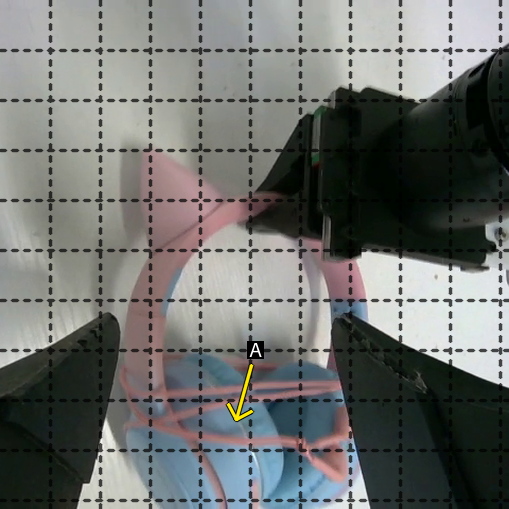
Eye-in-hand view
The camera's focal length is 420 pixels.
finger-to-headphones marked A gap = 57 millimetres.
